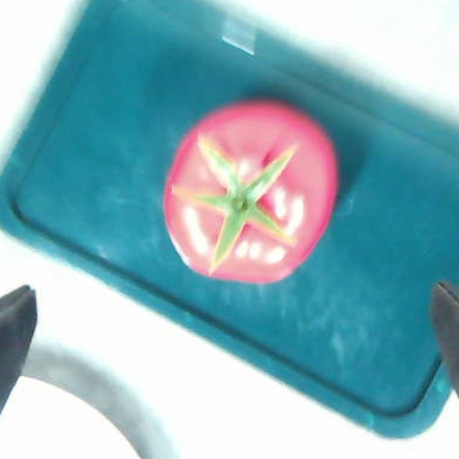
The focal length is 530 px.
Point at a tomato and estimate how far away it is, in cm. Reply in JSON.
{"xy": [252, 183], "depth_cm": 21.4}
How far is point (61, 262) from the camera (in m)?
0.286
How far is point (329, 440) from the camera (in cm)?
28.5
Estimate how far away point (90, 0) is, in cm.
28.1
